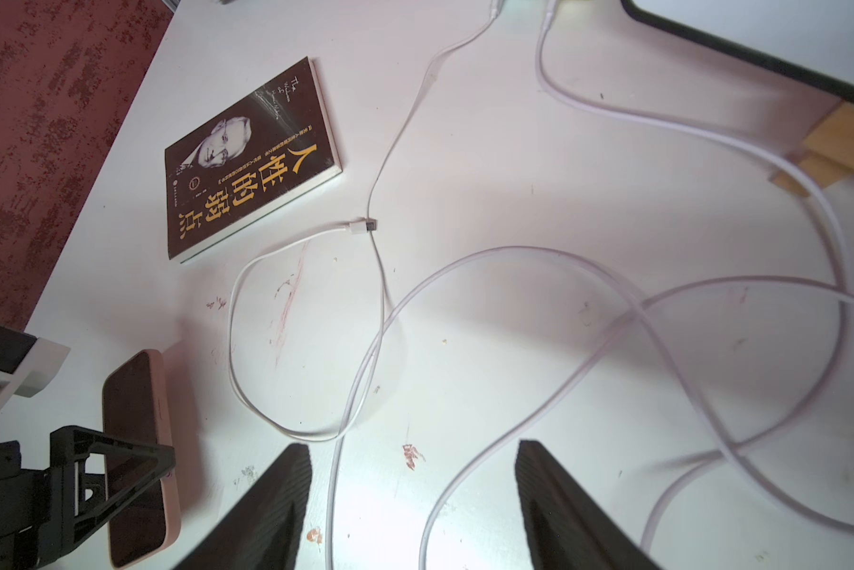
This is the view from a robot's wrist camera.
how much do we shift the wrist sideways to center the fingers on the phone located at [144, 527] 20.3 cm left
In this wrist-cam shot, should you move up or down to point straight at the phone located at [144, 527]? down
How far in the gripper's pointing direction does the phone located at [144, 527] lie beyond the fingertips? about 7.5 cm
